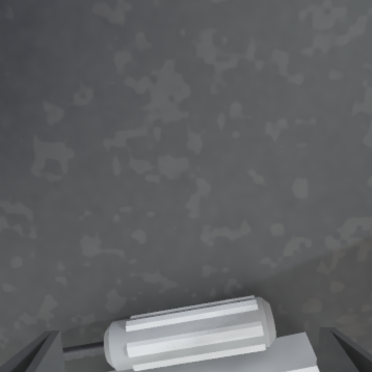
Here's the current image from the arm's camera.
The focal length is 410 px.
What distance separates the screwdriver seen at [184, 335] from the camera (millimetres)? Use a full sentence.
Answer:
The screwdriver seen at [184, 335] has a depth from the camera of 149 mm.
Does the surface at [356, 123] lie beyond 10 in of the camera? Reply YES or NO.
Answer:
NO
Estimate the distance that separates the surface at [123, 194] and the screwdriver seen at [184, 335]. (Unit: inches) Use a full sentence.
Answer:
The actual distance between the surface at [123, 194] and the screwdriver seen at [184, 335] is close to 2.3 in.
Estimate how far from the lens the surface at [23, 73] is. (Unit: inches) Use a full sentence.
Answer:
The distance from the camera to the surface at [23, 73] is 5.4 in.
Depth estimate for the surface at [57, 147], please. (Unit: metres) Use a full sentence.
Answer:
The surface at [57, 147] has a depth from the camera of 0.146 m.
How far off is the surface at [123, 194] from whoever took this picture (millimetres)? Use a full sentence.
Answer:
Seen from the camera, the surface at [123, 194] lies at a depth of 152 mm.
